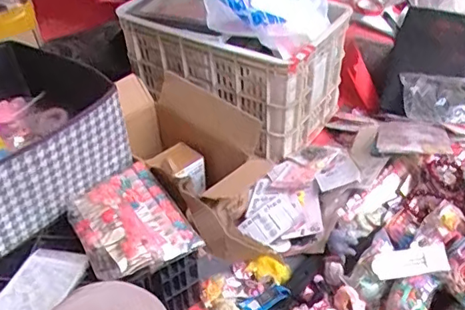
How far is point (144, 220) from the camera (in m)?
0.818
